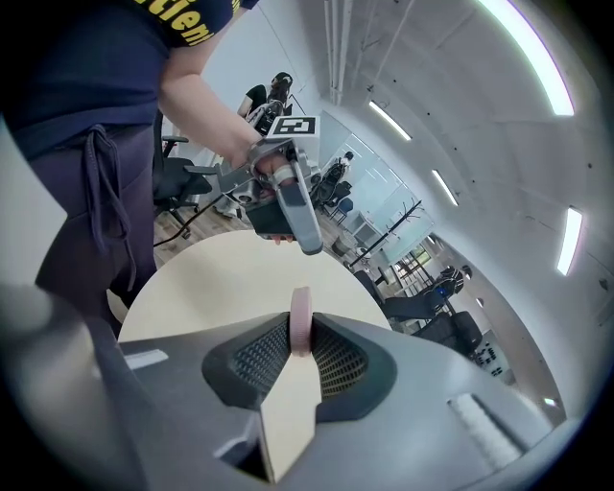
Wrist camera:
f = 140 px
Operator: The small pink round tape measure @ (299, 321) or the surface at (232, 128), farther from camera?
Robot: the surface at (232, 128)
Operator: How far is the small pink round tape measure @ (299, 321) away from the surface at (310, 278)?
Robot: 47 cm
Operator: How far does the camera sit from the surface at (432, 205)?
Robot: 376 cm
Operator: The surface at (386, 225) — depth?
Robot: 437 cm
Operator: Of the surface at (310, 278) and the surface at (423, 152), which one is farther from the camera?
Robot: the surface at (423, 152)
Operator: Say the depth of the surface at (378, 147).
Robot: 350 cm
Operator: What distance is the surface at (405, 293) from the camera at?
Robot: 360 cm
